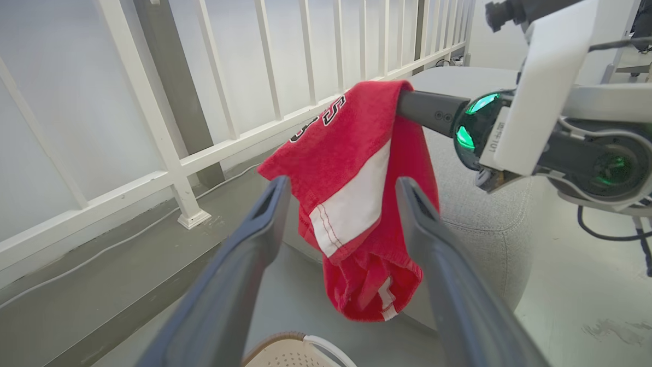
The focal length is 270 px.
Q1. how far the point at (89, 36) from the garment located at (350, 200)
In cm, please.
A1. About 87.7 cm.

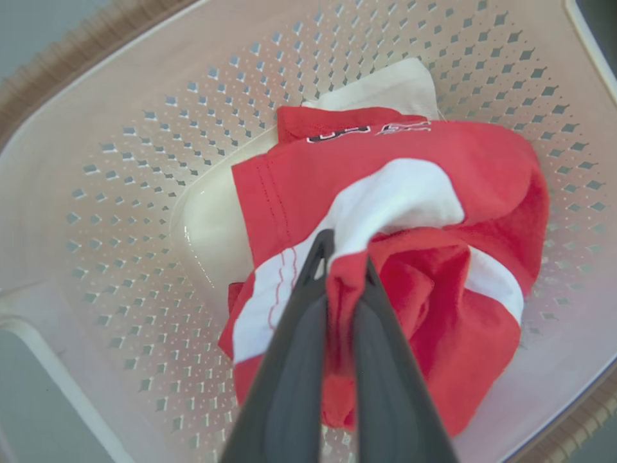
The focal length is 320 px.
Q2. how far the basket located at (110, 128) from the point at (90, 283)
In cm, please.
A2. About 7.6 cm.

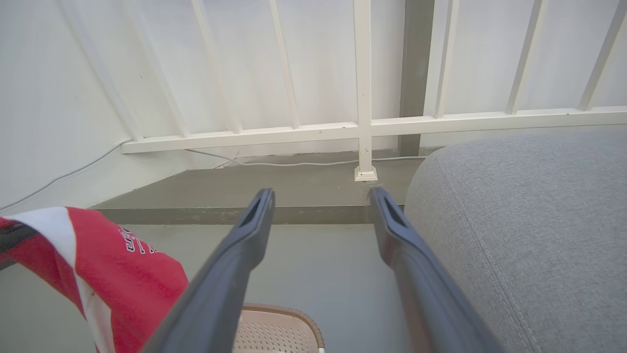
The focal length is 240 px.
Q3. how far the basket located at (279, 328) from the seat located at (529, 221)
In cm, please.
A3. About 39.5 cm.

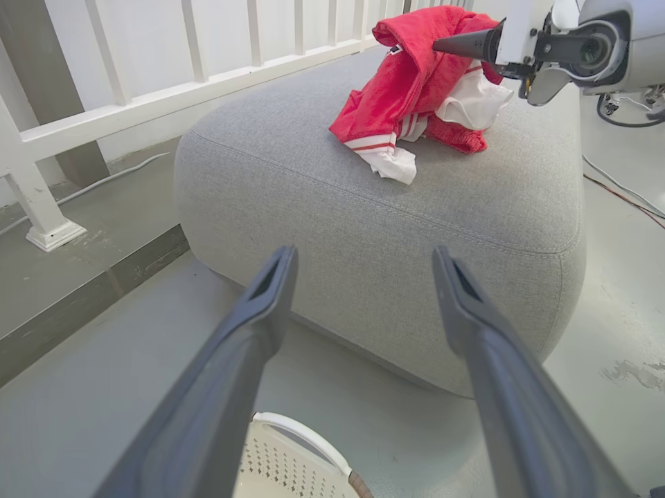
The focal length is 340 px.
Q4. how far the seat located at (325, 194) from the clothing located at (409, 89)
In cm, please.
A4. About 13.3 cm.

